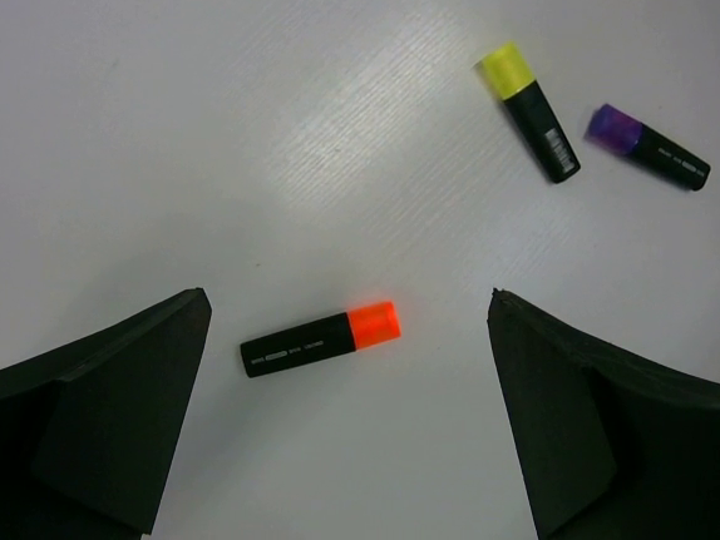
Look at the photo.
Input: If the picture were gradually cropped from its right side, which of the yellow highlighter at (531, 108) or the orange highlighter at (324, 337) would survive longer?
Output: The orange highlighter.
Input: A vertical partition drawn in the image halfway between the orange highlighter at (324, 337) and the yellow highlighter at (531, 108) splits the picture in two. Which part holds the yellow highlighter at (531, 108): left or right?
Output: Right.
